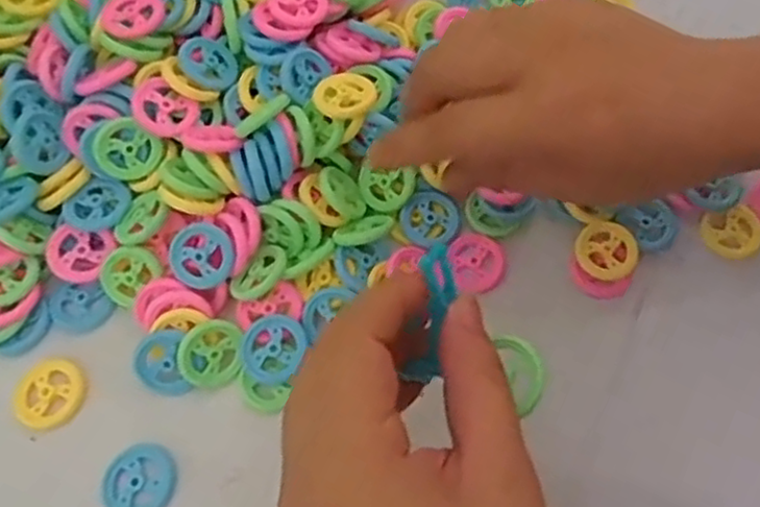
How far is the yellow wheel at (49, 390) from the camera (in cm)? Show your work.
Edges: (12, 395), (85, 395)
True span ≈ 3.3 cm
Span in pixels = 85 - 12 = 73 px
Focal length ≈ 710 px
Depth = focal length * true span / span in pixels = 710 * 3.3 / 73 = 32.1 cm
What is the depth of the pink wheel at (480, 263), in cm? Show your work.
Edges: (476, 233), (476, 294)
True span ≈ 3.0 cm
Span in pixels = 294 - 233 = 61 px
Depth = focal length * true span / span in pixels = 710 * 3.0 / 61 = 34.9 cm
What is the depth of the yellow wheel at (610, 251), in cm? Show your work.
Edges: (573, 251), (639, 251)
True span ≈ 3.2 cm
Span in pixels = 639 - 573 = 66 px
Depth = focal length * true span / span in pixels = 710 * 3.2 / 66 = 34.4 cm
